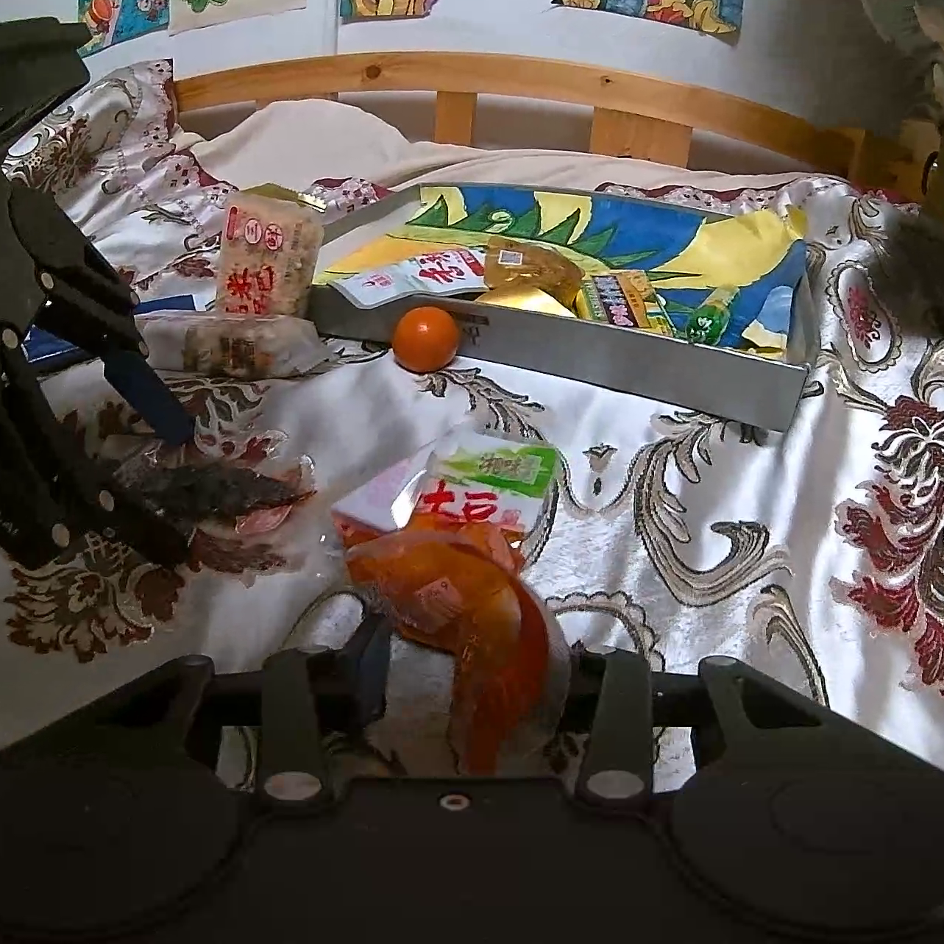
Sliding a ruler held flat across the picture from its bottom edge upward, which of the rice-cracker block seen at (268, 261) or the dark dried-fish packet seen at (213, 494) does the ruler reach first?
the dark dried-fish packet
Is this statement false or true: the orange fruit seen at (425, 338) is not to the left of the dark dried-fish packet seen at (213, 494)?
true
